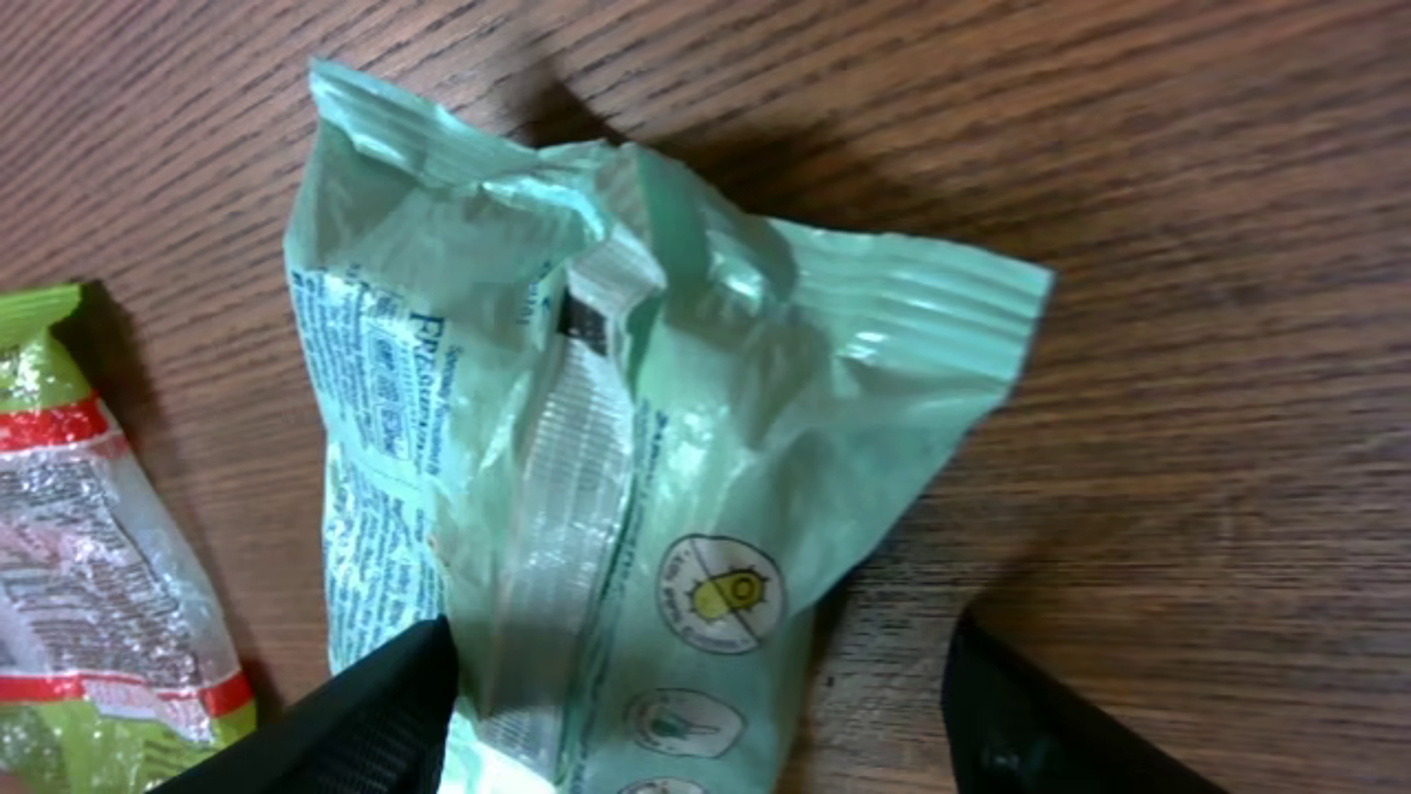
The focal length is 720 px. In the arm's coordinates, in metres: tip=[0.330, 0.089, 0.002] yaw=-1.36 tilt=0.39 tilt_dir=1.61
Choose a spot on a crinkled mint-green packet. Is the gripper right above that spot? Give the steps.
Crinkled mint-green packet: at (653, 384)
Going straight down, the gripper lands at: (697, 657)
Error right in the image: about 0.002 m
Error up in the image: about 0.044 m
Image right, in the arm's axes = (cos(yaw), sin(yaw)) = (cos(-1.36), sin(-1.36)) = (0.209, -0.978)
Image up, in the arm's axes = (-sin(yaw), cos(yaw)) = (0.978, 0.209)
Move = error right * image right + error up * image up = 0.002 * (0.209, -0.978) + 0.044 * (0.978, 0.209) = (0.043, 0.007) m
Target = tip + move = (0.330, 0.089) + (0.043, 0.007) = (0.373, 0.096) m
Length of the move = sqrt(0.043^2 + 0.007^2) = 0.044 m
Lined up (within 0.02 m)? 0.044 >= 0.02, so no
